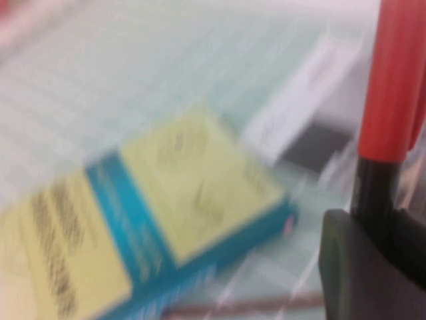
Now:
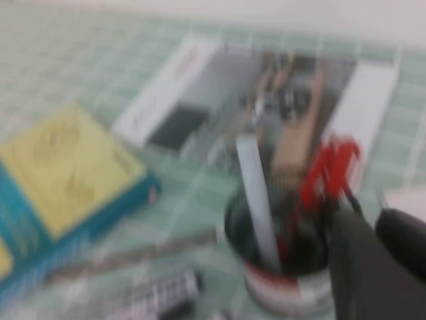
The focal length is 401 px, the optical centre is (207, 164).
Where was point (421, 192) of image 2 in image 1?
out of view
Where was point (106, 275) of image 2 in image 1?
out of view
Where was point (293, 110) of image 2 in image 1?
out of view
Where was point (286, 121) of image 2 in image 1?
out of view
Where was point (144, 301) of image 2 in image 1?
out of view
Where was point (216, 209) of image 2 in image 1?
hidden
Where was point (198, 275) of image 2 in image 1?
out of view
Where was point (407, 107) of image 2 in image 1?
out of view
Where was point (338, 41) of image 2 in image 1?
out of view
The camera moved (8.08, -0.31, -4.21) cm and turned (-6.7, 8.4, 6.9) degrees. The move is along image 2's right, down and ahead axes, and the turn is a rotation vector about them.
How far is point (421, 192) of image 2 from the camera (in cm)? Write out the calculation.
In image 1: out of view, so can't triangulate
Estimated depth ≈ 36.8 cm
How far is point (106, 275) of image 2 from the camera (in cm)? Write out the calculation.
In image 1: out of view, so can't triangulate
Estimated depth ≈ 38.2 cm
